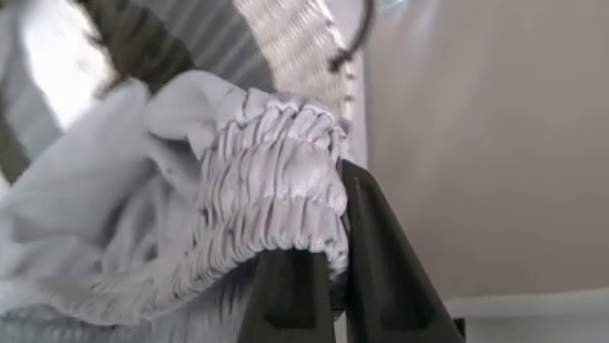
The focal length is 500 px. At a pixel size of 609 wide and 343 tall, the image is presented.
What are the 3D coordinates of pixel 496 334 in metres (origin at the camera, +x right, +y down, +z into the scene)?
(0.443, 0.378, 1.145)

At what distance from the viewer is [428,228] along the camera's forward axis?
1099mm

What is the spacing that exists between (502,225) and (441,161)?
0.208 metres

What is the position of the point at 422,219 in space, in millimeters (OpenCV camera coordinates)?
(263, 108, 1117)

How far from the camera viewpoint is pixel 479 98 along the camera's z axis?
1103 mm

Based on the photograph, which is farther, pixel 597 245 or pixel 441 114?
pixel 441 114

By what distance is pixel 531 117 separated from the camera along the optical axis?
101.1 centimetres

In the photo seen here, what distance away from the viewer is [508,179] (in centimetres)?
100.6

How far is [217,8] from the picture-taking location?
72.2cm

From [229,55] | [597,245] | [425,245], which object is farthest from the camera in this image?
[425,245]

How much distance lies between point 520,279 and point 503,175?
211 millimetres

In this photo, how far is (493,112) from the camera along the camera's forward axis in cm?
107.0

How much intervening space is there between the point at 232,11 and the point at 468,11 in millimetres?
703

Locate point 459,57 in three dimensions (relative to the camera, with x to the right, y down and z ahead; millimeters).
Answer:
(358, -265, 1169)

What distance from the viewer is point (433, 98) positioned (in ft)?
3.888

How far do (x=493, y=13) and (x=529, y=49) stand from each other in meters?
0.143

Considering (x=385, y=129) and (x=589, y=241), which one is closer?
(x=589, y=241)

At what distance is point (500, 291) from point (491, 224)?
0.135 meters

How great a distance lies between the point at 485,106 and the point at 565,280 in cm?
39.8

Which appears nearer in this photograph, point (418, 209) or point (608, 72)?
point (608, 72)

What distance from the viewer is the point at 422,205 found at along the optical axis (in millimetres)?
1127

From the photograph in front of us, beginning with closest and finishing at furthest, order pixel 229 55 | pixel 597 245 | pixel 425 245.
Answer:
pixel 229 55
pixel 597 245
pixel 425 245

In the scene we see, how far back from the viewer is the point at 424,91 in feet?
3.963
